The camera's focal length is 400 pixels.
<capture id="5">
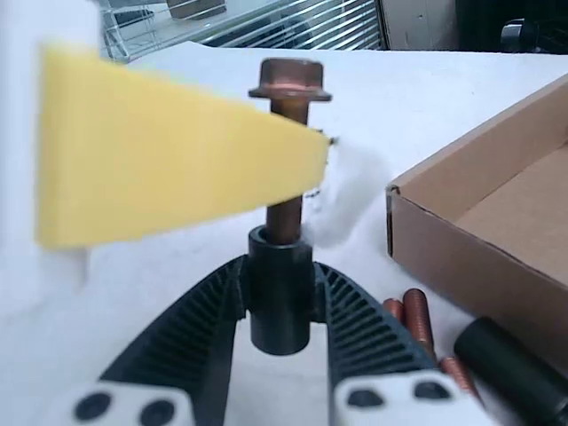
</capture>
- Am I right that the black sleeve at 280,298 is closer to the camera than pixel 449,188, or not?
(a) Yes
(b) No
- (a)
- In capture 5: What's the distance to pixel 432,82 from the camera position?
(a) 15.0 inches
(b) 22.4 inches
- (a)
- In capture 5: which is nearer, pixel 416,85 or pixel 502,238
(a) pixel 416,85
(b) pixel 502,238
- (b)
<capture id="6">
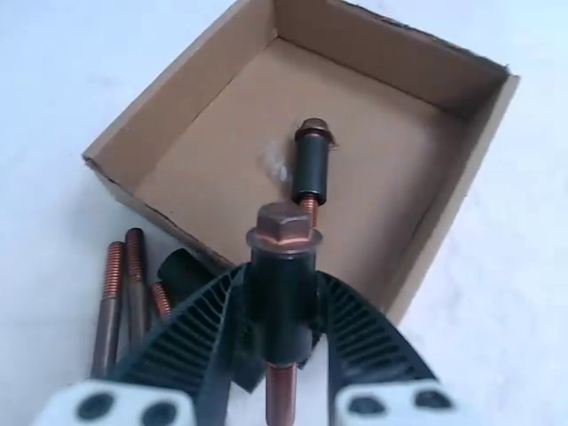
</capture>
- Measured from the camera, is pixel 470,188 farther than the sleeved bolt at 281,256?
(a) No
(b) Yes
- (b)
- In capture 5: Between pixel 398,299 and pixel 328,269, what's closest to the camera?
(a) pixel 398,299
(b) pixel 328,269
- (b)
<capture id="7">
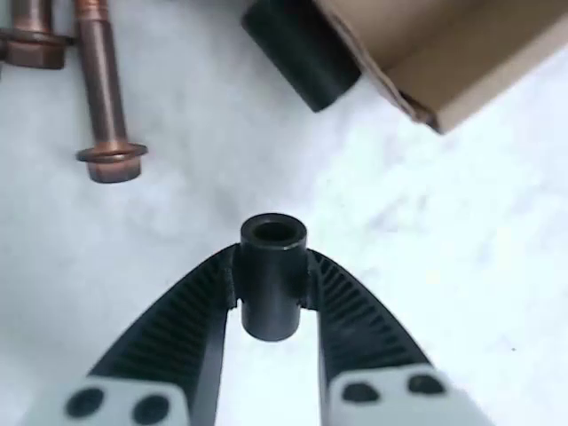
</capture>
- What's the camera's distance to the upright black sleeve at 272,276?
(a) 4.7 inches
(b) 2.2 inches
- (a)
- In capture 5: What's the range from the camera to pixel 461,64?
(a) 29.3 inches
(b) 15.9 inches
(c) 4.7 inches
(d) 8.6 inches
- (b)
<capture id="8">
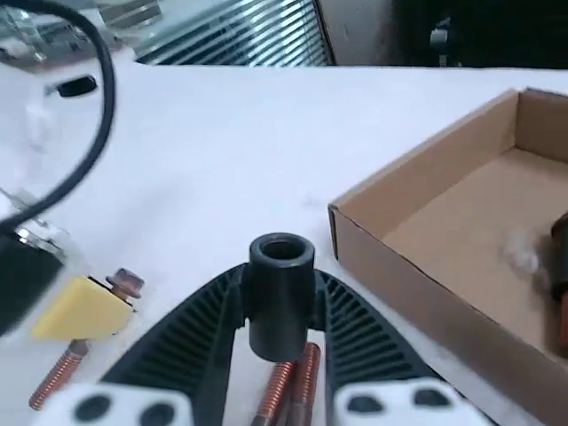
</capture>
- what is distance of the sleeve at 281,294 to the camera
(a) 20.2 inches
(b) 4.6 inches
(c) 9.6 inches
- (b)
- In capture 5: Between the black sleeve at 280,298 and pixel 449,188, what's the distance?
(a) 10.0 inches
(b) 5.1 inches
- (b)
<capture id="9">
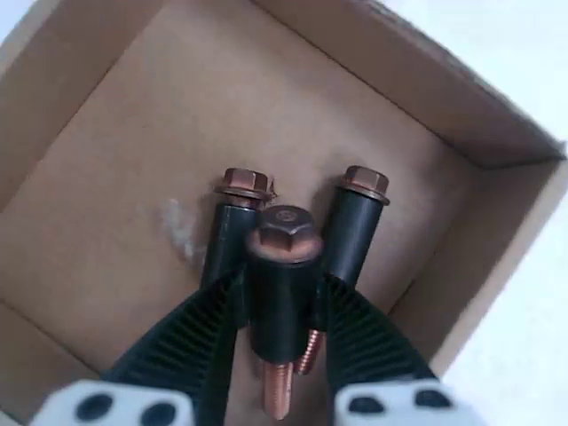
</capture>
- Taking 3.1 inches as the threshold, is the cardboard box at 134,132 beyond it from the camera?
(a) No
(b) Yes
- (b)
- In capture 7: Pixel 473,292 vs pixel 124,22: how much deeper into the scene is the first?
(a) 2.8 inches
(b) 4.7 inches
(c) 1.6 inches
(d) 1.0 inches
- (c)
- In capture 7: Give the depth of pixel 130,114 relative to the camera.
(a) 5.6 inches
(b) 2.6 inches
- (a)
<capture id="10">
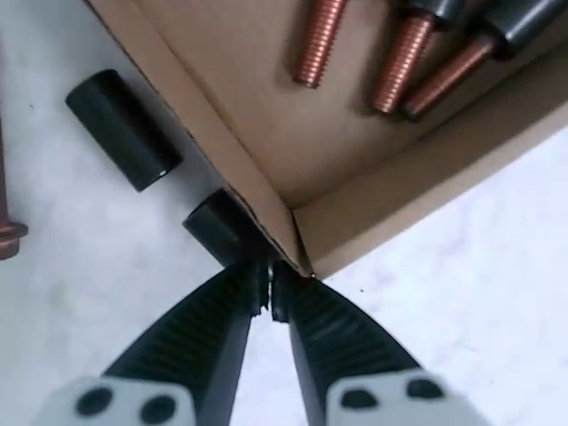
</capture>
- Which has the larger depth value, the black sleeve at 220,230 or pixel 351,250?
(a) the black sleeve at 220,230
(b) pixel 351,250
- (a)
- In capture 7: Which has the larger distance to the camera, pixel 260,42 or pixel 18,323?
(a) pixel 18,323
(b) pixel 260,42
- (a)
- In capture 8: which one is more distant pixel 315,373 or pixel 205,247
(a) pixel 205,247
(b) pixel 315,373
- (a)
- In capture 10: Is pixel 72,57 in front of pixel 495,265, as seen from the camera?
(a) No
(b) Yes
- (b)
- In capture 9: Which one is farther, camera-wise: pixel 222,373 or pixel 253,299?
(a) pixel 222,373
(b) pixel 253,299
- (b)
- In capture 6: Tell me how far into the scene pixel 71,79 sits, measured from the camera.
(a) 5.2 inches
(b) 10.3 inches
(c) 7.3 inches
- (b)
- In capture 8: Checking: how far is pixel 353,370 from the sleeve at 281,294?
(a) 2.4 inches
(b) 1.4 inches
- (b)
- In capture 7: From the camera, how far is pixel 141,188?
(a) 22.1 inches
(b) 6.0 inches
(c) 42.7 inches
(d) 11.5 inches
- (b)
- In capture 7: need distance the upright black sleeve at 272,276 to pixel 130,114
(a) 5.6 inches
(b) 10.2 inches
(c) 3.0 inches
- (c)
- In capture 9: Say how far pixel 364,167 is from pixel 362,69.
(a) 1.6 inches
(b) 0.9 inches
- (a)
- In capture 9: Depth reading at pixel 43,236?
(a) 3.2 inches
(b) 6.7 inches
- (b)
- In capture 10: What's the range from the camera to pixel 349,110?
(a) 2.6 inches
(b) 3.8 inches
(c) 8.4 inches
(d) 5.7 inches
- (d)
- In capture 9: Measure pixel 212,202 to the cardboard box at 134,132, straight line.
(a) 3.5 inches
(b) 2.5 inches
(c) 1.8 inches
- (c)
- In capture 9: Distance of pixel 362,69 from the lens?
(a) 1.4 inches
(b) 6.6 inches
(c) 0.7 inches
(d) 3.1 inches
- (b)
